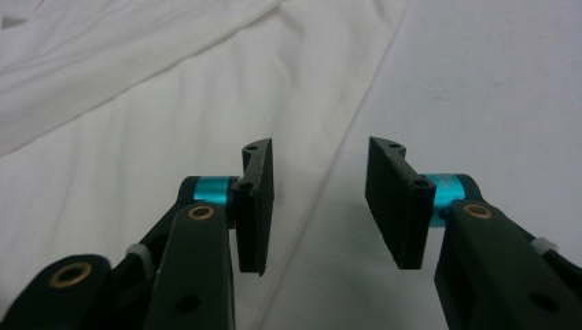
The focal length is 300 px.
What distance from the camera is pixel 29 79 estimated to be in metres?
0.18

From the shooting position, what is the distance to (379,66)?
0.470 feet

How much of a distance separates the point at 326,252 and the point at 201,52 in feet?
0.43

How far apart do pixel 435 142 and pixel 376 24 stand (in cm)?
7.7

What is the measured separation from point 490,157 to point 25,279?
0.18 meters

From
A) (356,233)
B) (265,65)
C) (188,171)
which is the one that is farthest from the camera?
(265,65)

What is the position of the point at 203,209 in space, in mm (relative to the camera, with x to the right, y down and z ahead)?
(-21, 11, 72)

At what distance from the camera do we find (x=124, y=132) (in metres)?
0.14

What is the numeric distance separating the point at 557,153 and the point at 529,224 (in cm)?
3.5

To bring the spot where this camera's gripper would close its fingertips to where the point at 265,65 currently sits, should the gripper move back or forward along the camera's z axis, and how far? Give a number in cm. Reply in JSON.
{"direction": "forward", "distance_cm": 4.2}

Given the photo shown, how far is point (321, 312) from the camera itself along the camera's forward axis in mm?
92

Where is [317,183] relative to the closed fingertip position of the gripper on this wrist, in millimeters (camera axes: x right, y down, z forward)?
(2, 1, 2)

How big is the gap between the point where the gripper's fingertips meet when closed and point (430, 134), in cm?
5.3

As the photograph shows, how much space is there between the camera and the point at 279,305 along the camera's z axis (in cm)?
9.4

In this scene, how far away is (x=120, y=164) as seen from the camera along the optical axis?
0.437ft

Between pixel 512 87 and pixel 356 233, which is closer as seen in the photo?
pixel 356 233

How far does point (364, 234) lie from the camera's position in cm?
10.3

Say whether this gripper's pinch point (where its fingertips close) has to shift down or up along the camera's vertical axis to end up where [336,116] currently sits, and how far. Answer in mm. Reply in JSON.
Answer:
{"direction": "up", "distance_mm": 28}

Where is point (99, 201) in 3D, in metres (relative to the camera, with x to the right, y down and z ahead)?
(-0.080, 0.015, 0.124)

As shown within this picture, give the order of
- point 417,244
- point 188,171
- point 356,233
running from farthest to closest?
point 188,171
point 356,233
point 417,244

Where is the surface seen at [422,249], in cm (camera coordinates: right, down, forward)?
(3.3, 2.1, 7.5)

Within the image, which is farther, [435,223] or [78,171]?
[78,171]

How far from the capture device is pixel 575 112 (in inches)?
4.77

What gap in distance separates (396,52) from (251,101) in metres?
0.08

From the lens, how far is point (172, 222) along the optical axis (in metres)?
0.07

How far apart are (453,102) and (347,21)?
7.2 centimetres
